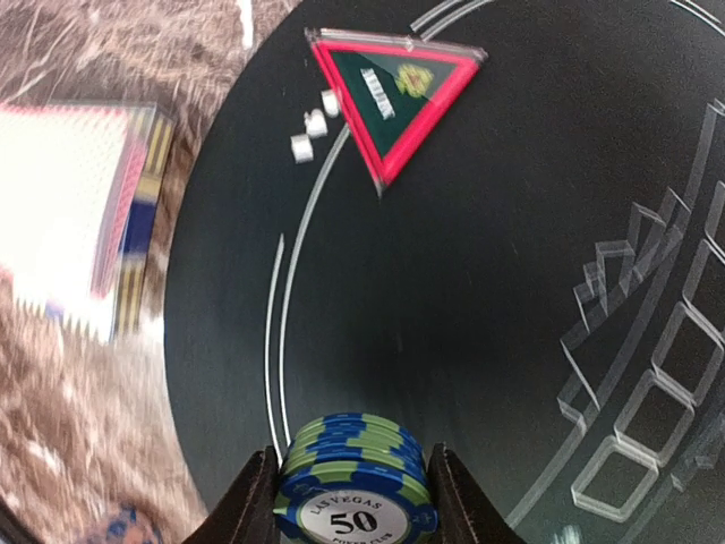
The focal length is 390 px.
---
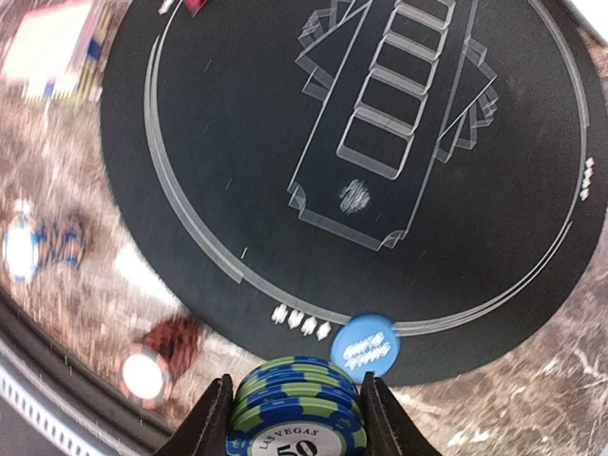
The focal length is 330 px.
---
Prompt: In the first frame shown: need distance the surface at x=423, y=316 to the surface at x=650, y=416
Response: 128 mm

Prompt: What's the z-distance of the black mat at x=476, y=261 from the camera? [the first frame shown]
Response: 138 mm

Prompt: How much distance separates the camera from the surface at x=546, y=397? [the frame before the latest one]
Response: 140 mm

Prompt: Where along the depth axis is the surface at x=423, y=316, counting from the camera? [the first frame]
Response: 140 mm

